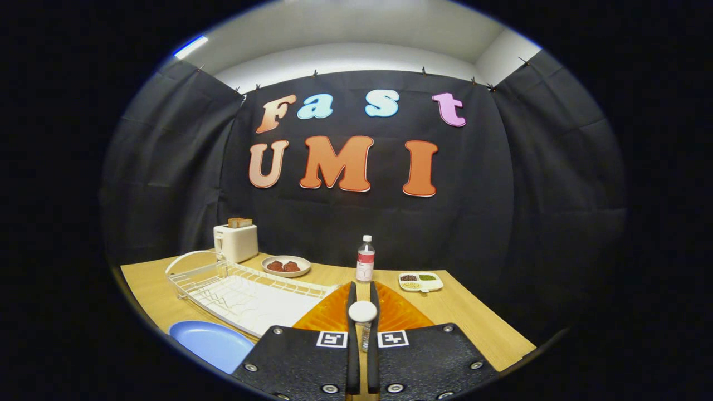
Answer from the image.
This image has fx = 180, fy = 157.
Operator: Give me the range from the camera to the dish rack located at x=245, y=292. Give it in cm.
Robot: 37.5 cm
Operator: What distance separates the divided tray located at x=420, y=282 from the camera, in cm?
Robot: 54.1 cm
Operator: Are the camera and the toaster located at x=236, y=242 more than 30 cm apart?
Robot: yes
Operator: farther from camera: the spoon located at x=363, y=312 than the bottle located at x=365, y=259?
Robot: no
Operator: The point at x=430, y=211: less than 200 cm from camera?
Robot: yes
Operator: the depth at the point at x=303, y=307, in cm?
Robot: 36.6 cm
